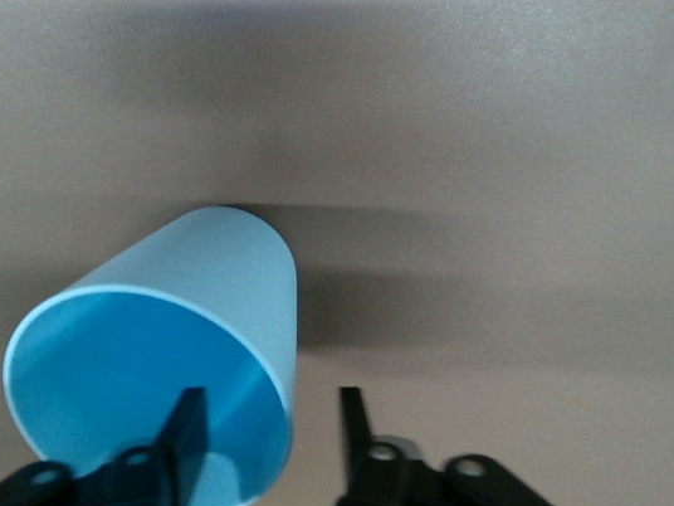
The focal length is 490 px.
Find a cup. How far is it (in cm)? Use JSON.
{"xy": [66, 374], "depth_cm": 14.8}
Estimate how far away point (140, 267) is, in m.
0.13
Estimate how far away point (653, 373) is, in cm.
19.3
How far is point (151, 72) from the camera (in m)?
0.17
